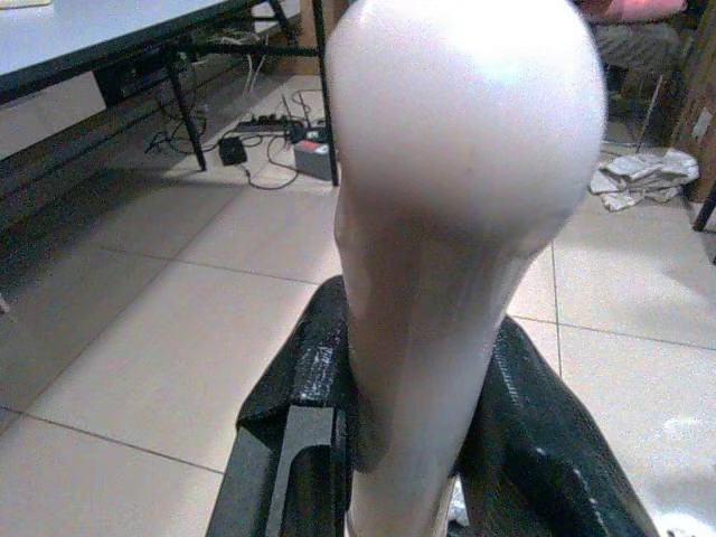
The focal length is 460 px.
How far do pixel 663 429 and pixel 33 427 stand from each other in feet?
3.913

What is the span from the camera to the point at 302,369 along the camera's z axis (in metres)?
0.063

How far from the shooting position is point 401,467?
0.070m

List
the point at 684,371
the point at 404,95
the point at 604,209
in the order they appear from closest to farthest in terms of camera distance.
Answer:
the point at 404,95, the point at 684,371, the point at 604,209

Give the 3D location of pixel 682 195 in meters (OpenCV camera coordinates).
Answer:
(0.974, -0.229, 1.376)

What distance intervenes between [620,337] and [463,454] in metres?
1.058

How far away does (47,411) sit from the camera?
91.1 centimetres

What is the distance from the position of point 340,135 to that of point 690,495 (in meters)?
0.948

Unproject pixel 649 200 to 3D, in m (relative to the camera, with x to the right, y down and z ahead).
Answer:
(0.871, -0.212, 1.375)

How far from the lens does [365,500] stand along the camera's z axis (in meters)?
0.079

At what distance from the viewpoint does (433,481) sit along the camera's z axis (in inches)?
2.96

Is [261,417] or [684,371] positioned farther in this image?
[684,371]

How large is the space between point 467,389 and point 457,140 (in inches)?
1.27

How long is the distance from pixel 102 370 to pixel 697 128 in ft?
5.815

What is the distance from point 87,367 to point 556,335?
102.7cm

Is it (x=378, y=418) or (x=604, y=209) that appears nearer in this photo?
(x=378, y=418)

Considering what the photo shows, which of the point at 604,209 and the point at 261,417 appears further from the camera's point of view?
the point at 604,209

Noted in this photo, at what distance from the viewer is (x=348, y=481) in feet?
0.212

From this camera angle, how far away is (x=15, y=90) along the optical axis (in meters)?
0.510

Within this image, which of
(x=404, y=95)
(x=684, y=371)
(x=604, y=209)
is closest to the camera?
(x=404, y=95)

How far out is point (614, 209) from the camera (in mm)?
1347

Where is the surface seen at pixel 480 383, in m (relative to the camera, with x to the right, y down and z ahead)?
(0.016, 0.015, 0.062)

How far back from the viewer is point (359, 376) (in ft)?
0.207
